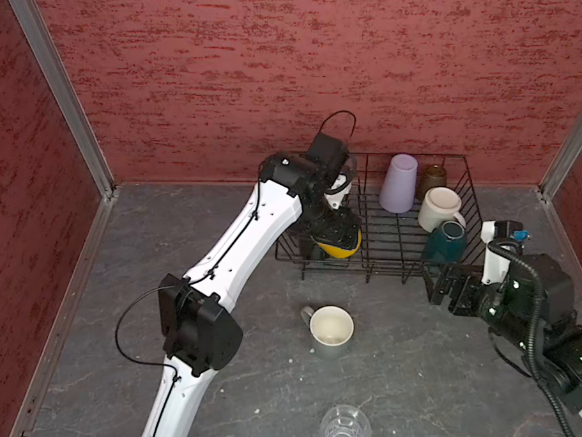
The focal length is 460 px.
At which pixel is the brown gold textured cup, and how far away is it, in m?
(435, 175), 1.129 m
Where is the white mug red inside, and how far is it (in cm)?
(441, 205), 106.6 cm
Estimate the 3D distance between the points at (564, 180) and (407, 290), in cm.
56.7
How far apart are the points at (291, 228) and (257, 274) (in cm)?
28.5
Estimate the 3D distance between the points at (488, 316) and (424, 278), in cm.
11.5
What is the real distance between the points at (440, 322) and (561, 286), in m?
0.495
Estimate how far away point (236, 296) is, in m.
0.597
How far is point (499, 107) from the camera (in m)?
1.085
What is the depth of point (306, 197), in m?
0.648
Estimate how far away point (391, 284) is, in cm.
104.9
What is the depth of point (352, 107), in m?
1.081
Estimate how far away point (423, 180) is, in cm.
115.4
